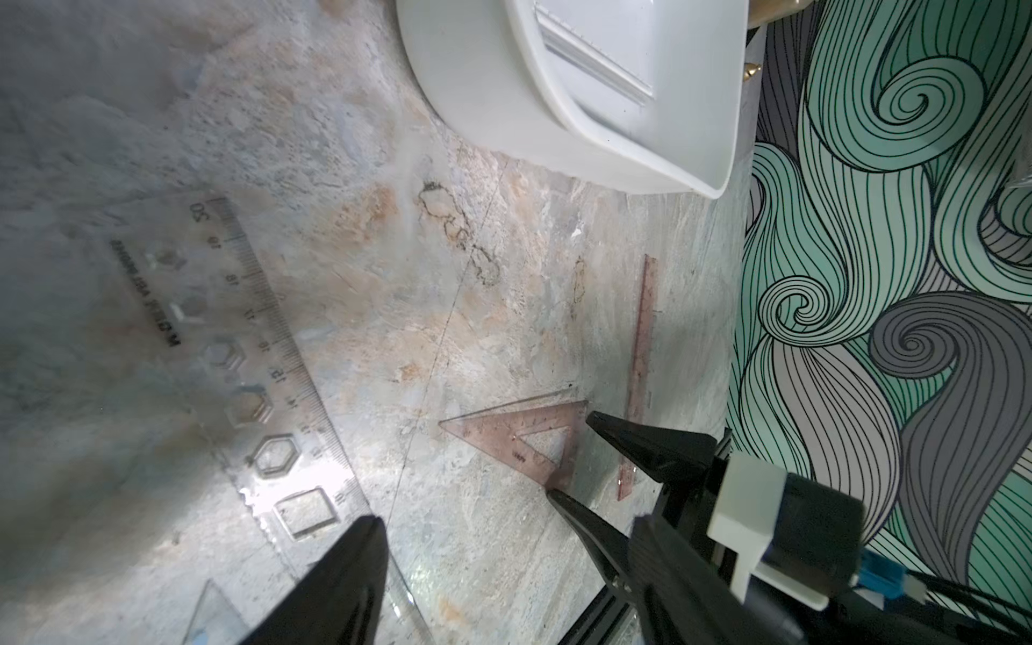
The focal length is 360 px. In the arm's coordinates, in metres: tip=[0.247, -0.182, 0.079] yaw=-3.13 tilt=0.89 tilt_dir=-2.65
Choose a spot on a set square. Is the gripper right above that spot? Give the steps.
Set square: at (519, 442)
Where the gripper would land: (373, 450)
Gap right in the image ≈ 0.091 m
Gap up in the image ≈ -0.025 m (measured in the arm's xy plane; from this camera angle, the point appears above the landing spot)
Image right, in the arm's axes = (cos(yaw), sin(yaw)) = (cos(-3.13), sin(-3.13)) = (-1.000, -0.012)
Image up, in the arm's axes = (-sin(yaw), cos(yaw)) = (0.012, -1.000)
Move = gap right * image right + gap up * image up = 0.091 * (-1.000, -0.012) + (-0.025) * (0.012, -1.000) = (-0.091, 0.024) m
New position = tip + move = (0.247, -0.182) + (-0.091, 0.024) = (0.156, -0.158) m
Distance to move = sqrt((-0.091)^2 + 0.024^2) = 0.094 m
Lined up (within 0.02 m)? 0.094 >= 0.02, so no
